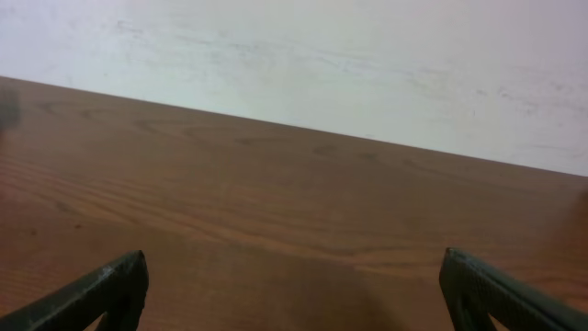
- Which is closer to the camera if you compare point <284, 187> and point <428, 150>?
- Point <284, 187>.
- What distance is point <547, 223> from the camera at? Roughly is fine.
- 0.44 metres.
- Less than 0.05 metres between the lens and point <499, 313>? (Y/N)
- N.
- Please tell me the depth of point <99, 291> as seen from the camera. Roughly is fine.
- 0.07 metres.
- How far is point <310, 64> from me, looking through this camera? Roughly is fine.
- 0.55 metres.
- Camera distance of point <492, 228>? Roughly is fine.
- 0.41 metres.
